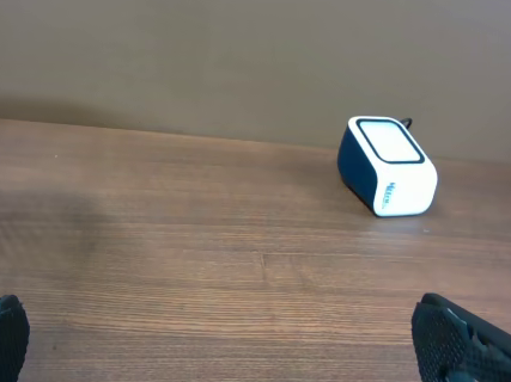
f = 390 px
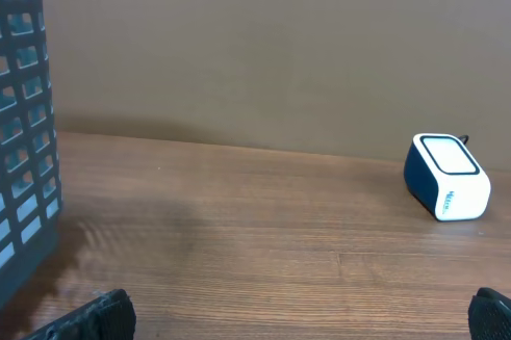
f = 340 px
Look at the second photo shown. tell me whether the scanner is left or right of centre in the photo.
right
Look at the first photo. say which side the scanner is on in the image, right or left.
right
